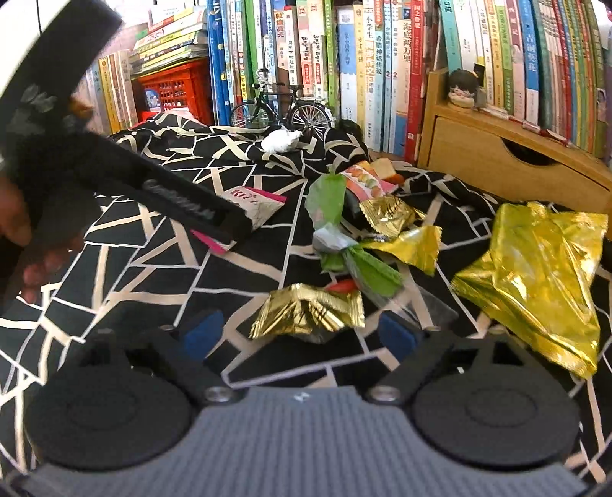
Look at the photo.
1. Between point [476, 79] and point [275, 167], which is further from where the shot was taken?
Point [275, 167]
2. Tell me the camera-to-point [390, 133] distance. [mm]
363 mm
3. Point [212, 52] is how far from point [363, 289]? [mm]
439 mm
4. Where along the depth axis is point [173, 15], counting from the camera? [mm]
368 mm
